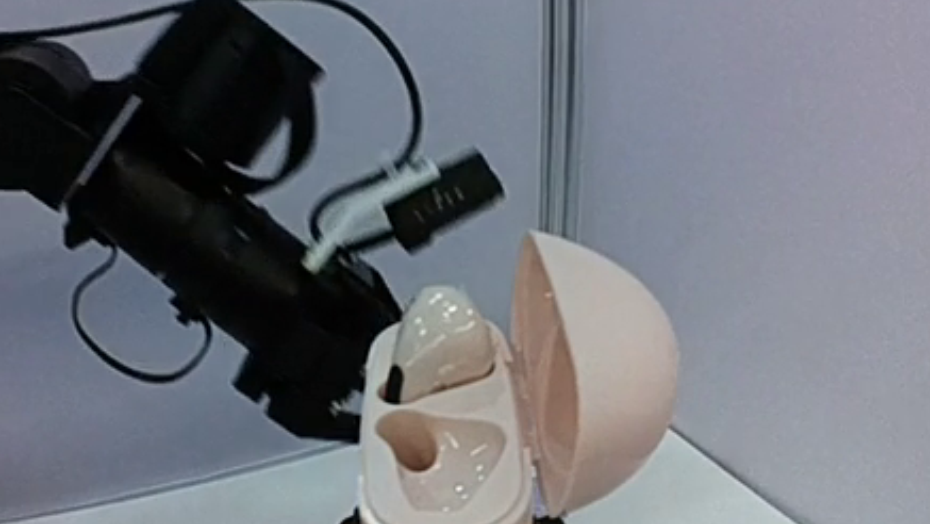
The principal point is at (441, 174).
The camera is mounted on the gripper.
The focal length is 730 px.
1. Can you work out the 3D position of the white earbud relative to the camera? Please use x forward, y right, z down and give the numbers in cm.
(9.0, 0.1, 2.2)
